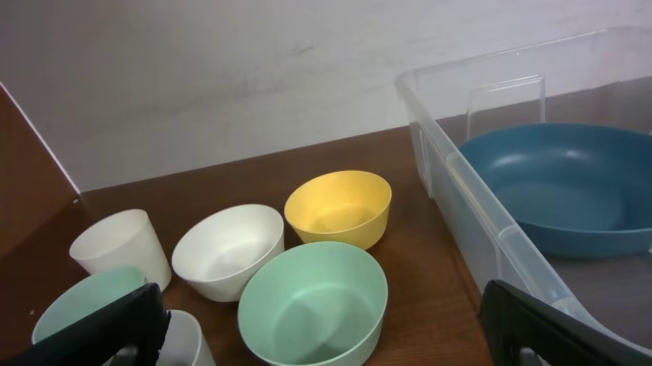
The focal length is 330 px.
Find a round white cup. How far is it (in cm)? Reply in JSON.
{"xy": [231, 243], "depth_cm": 39.3}
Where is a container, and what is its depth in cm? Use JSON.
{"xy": [574, 79], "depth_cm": 41.0}
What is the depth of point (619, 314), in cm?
23.8
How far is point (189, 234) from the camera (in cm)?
36.3
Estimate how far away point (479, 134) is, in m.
0.447
